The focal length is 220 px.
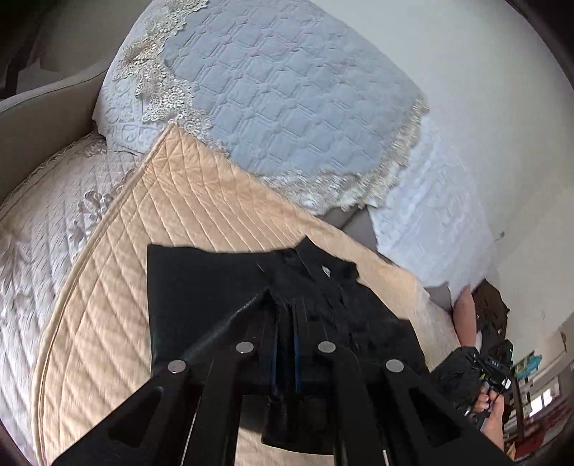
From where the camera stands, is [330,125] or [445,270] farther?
[445,270]

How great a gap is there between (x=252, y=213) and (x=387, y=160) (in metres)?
0.361

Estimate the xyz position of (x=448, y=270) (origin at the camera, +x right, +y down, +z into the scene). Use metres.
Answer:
(0.744, 0.113, 0.786)

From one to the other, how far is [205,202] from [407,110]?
0.532m

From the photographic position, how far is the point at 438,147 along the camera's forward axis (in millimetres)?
506

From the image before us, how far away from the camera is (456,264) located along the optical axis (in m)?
0.792

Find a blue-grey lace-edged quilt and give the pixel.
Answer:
(287, 107)

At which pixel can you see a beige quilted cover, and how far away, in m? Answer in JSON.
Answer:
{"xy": [118, 286], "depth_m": 0.185}

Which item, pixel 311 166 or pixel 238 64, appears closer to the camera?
pixel 238 64

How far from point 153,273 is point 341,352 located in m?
0.209

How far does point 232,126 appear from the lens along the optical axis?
363 mm

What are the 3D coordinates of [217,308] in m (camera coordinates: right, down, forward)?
(-0.062, 0.060, 0.196)

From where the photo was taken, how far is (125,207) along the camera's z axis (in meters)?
0.244

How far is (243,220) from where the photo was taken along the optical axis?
0.400 meters

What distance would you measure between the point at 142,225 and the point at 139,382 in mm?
199

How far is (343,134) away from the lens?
41.1 cm

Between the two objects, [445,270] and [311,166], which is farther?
[445,270]

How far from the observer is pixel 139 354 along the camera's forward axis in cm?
15.9

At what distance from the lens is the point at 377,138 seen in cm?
43.8
